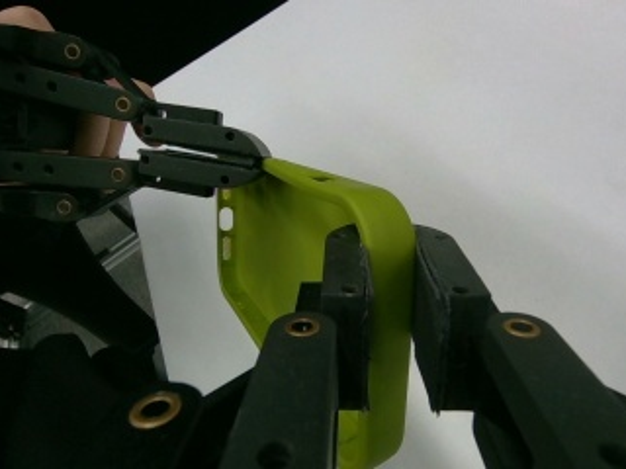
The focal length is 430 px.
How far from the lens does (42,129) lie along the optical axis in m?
0.167

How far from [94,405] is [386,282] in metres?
0.308

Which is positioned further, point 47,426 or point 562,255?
point 47,426

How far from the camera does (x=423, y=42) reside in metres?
0.362

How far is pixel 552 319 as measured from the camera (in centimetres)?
19.6

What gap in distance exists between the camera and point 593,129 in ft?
0.799

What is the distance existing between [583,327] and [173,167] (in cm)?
19.1

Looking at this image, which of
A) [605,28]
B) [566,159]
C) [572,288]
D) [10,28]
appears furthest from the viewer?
[605,28]

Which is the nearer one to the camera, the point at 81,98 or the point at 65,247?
the point at 81,98

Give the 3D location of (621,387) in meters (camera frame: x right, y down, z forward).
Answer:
(0.132, 0.066, 0.170)

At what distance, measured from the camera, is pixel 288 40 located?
1.508 feet

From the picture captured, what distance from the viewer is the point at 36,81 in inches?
5.95

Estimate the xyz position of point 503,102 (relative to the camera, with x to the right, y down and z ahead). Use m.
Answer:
(0.133, -0.092, 0.285)

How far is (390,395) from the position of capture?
3.71 inches

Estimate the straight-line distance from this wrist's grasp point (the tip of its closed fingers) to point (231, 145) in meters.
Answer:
0.070

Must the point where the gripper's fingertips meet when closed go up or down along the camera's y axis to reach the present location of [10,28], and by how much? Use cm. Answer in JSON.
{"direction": "up", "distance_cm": 7.3}

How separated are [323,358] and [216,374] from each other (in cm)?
21.9

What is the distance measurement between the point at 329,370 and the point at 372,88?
331 millimetres

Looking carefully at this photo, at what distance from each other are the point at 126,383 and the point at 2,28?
30.7 centimetres

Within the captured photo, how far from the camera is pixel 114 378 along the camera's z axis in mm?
376

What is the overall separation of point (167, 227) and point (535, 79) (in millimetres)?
304

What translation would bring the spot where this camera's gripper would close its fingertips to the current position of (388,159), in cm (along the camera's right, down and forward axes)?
(3.6, -6.0, 19.1)

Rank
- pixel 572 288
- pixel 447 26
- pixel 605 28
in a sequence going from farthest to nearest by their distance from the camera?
pixel 447 26
pixel 605 28
pixel 572 288

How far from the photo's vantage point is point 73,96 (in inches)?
5.98

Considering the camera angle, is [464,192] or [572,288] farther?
[464,192]

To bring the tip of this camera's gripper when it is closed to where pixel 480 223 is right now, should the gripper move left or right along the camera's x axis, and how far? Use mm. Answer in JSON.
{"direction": "right", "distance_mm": 80}

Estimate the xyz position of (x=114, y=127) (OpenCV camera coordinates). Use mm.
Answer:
(-84, -46, 188)
